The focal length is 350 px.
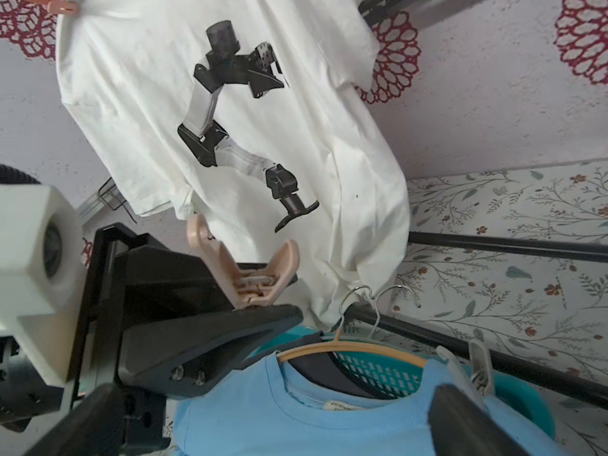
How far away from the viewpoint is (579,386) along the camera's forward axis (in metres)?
0.345

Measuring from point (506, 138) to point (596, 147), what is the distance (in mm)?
123

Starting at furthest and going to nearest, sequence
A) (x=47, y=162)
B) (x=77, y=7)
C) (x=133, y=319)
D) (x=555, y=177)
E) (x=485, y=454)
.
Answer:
(x=47, y=162)
(x=555, y=177)
(x=77, y=7)
(x=133, y=319)
(x=485, y=454)

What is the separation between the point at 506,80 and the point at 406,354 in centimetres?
45.3

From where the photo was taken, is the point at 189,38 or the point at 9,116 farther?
the point at 9,116

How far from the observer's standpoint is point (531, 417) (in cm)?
28.2

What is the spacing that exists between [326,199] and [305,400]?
0.936 feet

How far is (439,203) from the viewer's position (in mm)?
677

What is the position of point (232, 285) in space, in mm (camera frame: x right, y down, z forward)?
(-32, 23, 152)

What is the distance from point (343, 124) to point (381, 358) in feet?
0.893

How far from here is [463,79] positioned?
0.605 meters

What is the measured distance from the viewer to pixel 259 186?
0.561 m

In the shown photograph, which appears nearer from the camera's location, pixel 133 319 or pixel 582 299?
pixel 133 319

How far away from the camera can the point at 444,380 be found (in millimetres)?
290

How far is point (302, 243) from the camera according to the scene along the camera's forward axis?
601 mm

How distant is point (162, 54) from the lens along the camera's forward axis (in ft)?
1.469

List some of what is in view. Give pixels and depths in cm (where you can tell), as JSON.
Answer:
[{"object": "hanger", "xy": [349, 347]}, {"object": "clothespin", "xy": [255, 275], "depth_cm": 16.2}]

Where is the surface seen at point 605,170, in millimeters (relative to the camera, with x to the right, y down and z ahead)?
(428, -78, 529)
